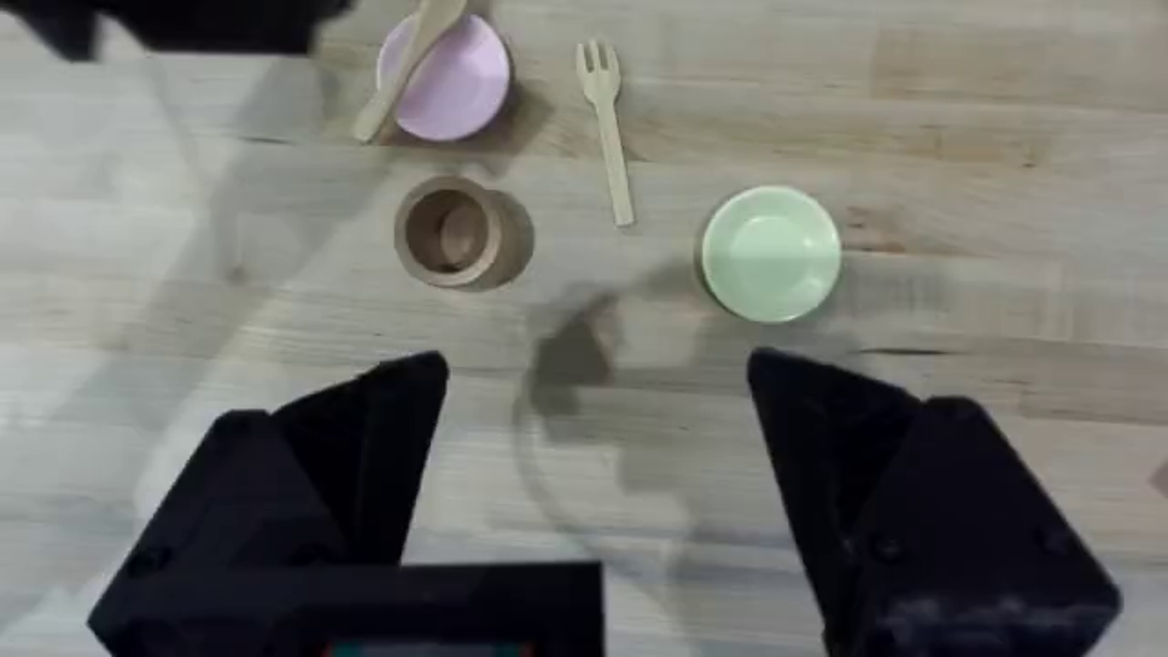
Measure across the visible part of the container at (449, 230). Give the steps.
Physical size ~ 5.7 cm
Edge pixels: (458, 289), (468, 180)
Apparent size = sqrt((468 - 458)**2 + (289 - 180)**2) = 109 px
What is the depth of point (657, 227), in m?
0.400
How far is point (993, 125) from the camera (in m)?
0.393
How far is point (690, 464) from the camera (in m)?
0.399
